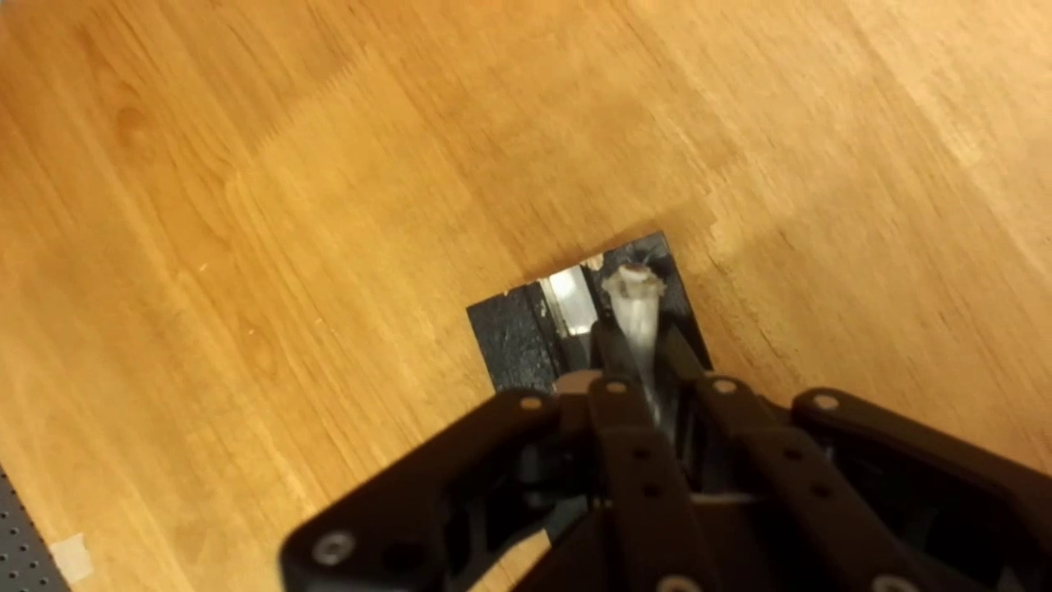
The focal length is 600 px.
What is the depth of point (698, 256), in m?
0.235
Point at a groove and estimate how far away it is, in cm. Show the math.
Pixel: (574, 302)
Edges: (559, 272), (581, 333)
Apparent size = sqrt((581 - 559)**2 + (333 - 272)**2) = 65 px
Physical size ~ 2.1 cm
Distance = focal length * physical size / apparent size = 600 * 2.1 / 65 = 19.4 cm
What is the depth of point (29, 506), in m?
0.327
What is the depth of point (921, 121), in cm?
21.3
